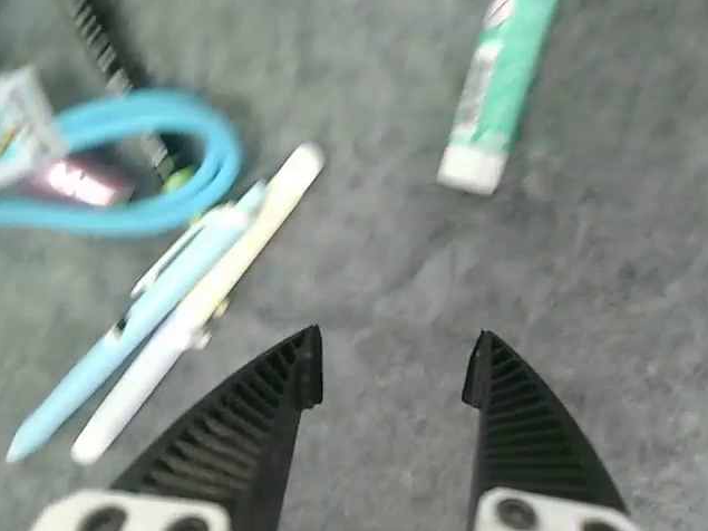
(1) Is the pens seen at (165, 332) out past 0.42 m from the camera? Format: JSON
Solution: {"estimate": false}
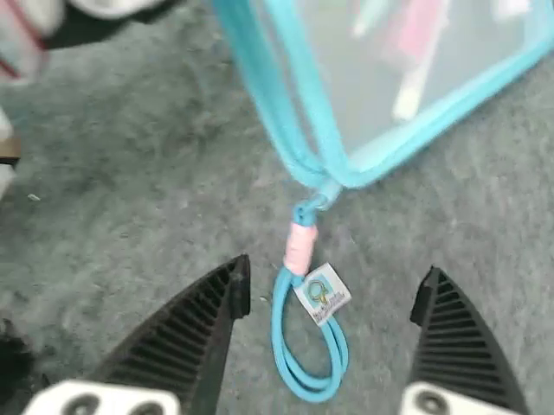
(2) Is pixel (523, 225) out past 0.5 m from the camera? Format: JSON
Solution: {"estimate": false}
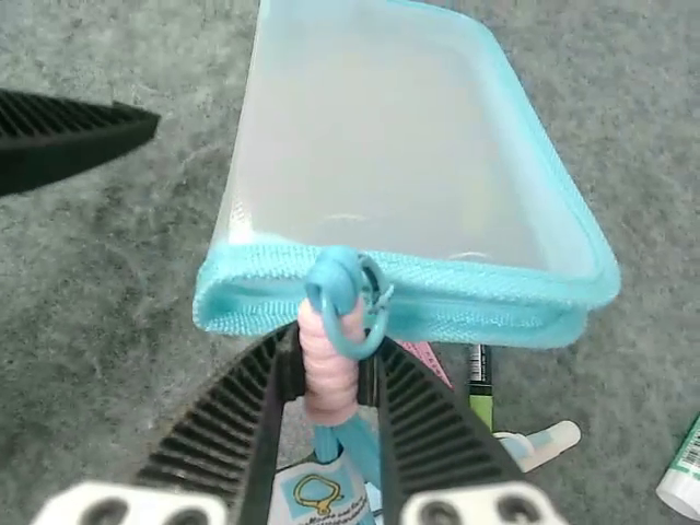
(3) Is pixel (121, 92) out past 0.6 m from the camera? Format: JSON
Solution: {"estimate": false}
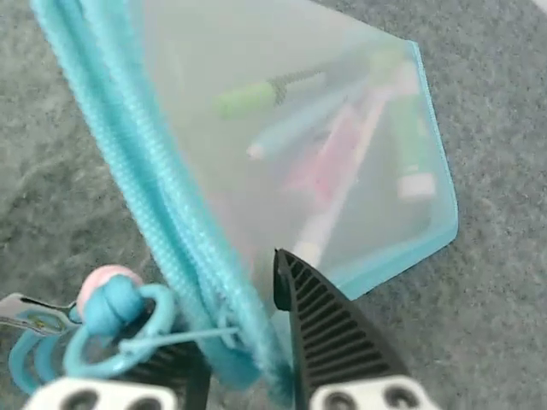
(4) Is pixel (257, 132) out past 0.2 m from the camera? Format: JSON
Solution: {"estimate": false}
